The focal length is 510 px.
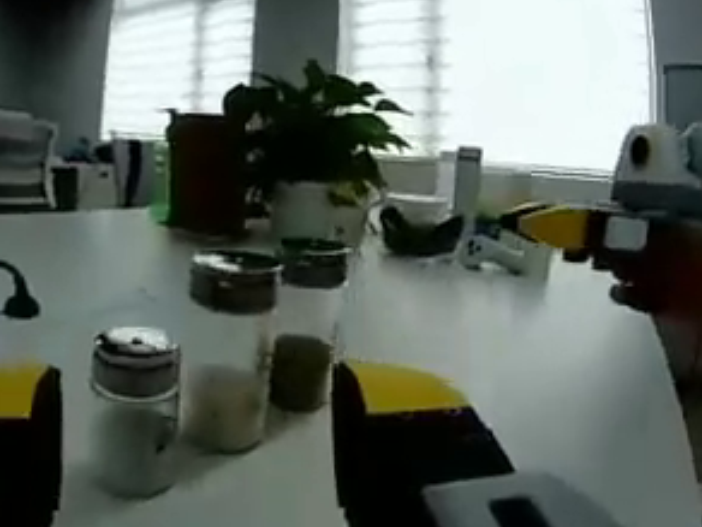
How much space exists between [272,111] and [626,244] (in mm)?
804

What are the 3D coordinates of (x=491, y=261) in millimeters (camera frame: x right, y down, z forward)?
(263, 5, 922)

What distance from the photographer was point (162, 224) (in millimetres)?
1065

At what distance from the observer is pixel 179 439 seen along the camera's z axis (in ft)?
1.007

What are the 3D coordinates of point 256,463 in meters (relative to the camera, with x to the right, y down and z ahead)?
(-0.051, 0.127, 0.298)

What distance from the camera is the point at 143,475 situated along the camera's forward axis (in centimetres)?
23.7

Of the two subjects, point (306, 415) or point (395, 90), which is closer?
point (306, 415)

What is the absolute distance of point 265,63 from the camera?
9.719ft

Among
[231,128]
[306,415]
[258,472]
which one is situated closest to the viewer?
[258,472]

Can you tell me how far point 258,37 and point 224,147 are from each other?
7.566 ft

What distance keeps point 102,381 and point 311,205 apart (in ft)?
2.564

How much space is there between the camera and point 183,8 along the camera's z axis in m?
3.309

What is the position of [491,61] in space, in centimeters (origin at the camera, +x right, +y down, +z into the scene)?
(76.0, -95.5, 236.5)

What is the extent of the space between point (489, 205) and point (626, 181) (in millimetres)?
854

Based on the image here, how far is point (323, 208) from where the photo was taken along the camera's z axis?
0.990 meters

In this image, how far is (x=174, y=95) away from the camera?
11.378ft

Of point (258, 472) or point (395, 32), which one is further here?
point (395, 32)

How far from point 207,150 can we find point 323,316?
771 mm

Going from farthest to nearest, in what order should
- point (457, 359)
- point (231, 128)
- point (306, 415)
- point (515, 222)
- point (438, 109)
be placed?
point (438, 109), point (231, 128), point (457, 359), point (306, 415), point (515, 222)

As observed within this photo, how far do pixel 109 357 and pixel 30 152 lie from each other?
9.506 feet

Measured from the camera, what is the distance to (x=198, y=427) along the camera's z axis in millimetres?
299

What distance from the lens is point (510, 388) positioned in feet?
1.443

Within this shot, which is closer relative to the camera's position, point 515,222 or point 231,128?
point 515,222
